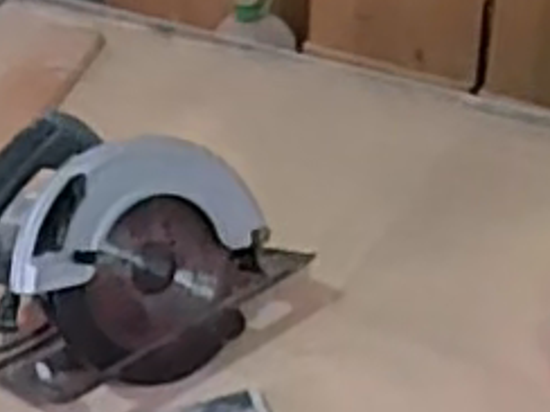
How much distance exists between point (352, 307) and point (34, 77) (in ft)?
1.689

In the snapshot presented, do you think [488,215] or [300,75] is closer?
[488,215]

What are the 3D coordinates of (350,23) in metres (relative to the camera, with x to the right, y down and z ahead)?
(0.127, -0.308, 2.201)

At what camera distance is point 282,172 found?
53.05 inches

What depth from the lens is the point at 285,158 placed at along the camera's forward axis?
1368 mm

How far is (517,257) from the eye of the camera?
4.025ft

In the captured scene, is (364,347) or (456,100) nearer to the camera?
(364,347)

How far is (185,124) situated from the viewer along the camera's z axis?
4.669 ft

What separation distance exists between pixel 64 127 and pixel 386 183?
0.385 m

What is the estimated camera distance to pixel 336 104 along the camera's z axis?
1467 mm

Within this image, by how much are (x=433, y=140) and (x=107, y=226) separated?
48.4 centimetres

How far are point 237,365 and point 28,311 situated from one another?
0.608ft

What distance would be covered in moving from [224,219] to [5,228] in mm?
185

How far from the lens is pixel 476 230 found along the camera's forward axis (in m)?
1.258

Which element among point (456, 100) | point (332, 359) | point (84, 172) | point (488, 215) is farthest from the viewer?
point (456, 100)

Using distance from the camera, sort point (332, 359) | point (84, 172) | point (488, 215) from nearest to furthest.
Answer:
point (84, 172) < point (332, 359) < point (488, 215)

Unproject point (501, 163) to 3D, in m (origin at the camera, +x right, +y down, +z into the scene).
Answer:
(0.231, -0.044, 1.355)

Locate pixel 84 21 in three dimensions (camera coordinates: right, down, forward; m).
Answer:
(-0.233, -0.227, 1.573)

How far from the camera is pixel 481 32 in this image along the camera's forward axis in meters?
2.122

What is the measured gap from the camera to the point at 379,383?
1.095 m

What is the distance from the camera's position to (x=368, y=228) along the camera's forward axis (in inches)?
49.71

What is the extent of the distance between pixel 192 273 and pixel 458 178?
358 millimetres

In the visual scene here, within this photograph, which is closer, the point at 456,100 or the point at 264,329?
the point at 264,329
